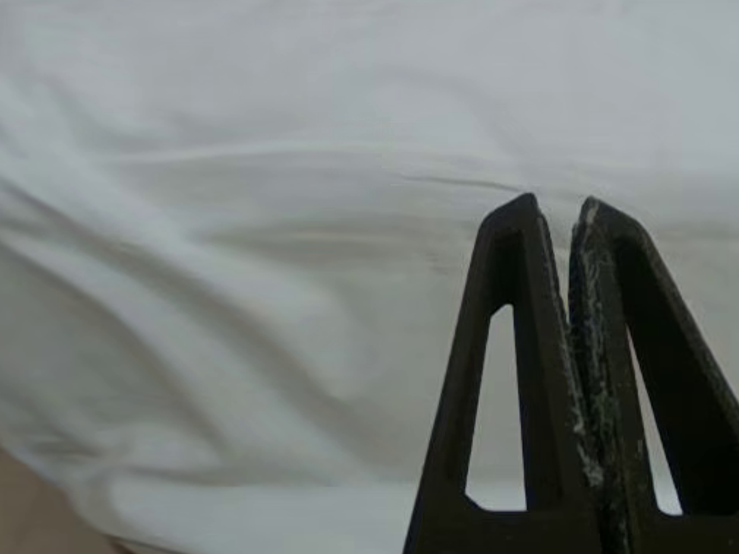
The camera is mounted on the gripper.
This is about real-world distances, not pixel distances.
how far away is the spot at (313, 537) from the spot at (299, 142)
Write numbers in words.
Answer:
twenty-three centimetres
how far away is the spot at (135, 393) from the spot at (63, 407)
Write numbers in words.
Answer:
five centimetres
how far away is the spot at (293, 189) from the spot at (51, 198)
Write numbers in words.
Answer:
eleven centimetres
